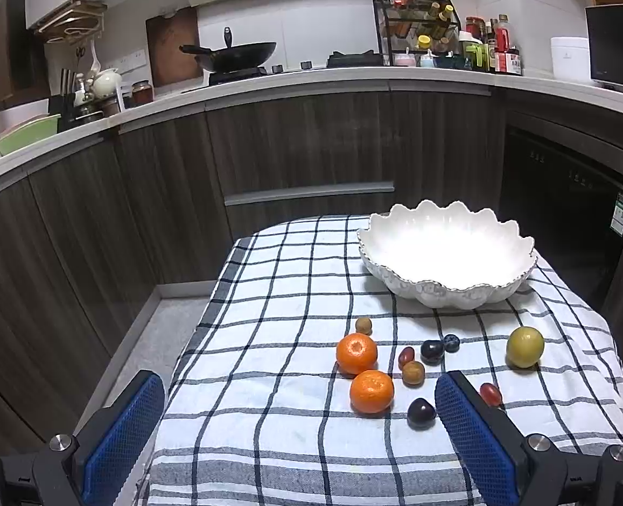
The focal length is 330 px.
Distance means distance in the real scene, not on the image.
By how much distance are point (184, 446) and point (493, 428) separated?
0.992 ft

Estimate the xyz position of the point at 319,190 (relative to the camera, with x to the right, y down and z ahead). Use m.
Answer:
(0.028, -0.211, 1.111)

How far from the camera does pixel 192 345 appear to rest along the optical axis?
16.00 inches

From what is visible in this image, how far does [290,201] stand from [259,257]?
1.849 feet

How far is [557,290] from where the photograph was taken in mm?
419

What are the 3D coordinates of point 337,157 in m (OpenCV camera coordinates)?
(0.088, -0.315, 1.057)

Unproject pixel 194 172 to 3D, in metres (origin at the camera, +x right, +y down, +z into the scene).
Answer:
(-0.404, -0.287, 1.083)

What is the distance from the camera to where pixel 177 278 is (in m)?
1.300

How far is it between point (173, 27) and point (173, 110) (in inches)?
28.60

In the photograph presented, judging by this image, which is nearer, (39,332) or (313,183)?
(39,332)

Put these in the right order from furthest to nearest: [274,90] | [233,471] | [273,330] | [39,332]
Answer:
1. [274,90]
2. [39,332]
3. [273,330]
4. [233,471]

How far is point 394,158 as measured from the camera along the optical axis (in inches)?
41.37

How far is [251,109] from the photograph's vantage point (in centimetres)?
97.8

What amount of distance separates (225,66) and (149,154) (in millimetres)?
451

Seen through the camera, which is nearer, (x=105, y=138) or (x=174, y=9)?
(x=105, y=138)

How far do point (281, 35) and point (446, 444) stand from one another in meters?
1.625

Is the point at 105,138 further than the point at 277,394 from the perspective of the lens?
Yes

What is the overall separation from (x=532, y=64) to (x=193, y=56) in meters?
1.473

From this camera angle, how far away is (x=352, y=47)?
134.1 centimetres

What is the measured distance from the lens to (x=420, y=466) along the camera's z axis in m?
0.239

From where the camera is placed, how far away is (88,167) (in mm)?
875

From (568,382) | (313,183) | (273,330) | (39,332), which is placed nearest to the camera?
(568,382)

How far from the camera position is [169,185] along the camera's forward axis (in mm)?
1103
